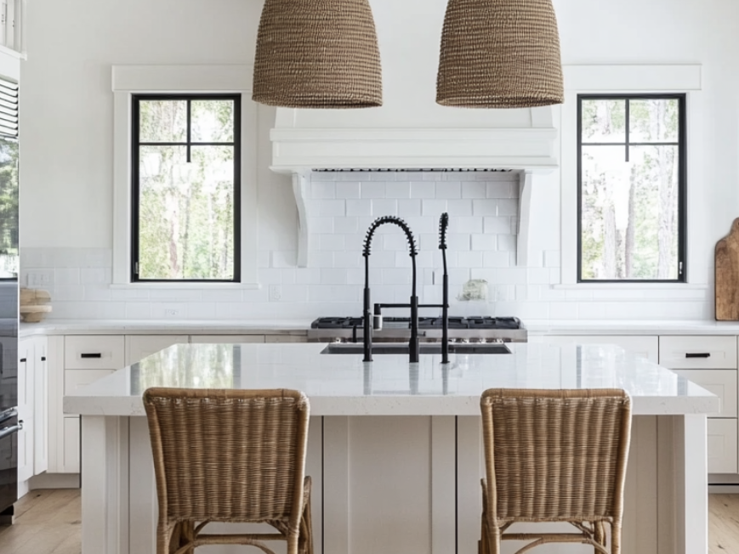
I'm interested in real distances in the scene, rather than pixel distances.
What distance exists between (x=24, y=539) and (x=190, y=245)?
2009mm

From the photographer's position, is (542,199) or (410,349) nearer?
(410,349)

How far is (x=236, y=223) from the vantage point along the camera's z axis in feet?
19.4

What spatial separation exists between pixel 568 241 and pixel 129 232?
2.63 metres

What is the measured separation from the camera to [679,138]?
5.78 meters

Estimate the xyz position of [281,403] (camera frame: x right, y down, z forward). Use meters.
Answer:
(-0.22, 0.33, 2.54)

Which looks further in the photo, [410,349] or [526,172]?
[526,172]

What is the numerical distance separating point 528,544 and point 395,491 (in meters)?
0.47

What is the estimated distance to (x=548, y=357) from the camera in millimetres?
3555

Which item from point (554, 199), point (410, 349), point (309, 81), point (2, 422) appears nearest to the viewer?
point (309, 81)

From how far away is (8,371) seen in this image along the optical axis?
15.4ft

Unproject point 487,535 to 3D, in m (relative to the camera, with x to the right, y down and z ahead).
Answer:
(0.34, 0.74, 2.76)

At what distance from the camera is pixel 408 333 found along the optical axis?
17.1ft

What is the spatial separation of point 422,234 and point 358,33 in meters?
3.03

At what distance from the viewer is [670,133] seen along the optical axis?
580 centimetres

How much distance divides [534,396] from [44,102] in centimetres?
439

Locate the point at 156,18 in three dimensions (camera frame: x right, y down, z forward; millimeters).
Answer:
(-1263, -1539, 5880)

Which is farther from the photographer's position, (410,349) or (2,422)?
(2,422)

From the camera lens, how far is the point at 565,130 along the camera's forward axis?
18.8ft

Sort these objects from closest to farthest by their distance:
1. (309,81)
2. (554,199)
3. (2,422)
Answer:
1. (309,81)
2. (2,422)
3. (554,199)

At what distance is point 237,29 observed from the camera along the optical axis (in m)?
5.84

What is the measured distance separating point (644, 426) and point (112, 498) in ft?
5.57

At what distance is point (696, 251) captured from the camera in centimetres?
572
